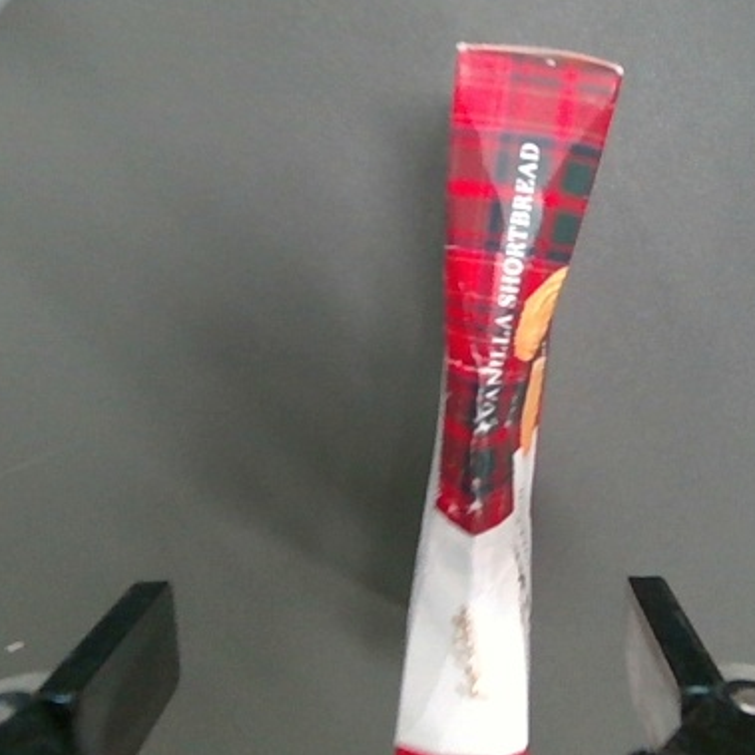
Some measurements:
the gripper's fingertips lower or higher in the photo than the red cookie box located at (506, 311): Lower.
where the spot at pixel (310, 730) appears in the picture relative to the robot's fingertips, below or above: Below.
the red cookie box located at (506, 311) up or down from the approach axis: Up.
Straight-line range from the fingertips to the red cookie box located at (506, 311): 3 inches.
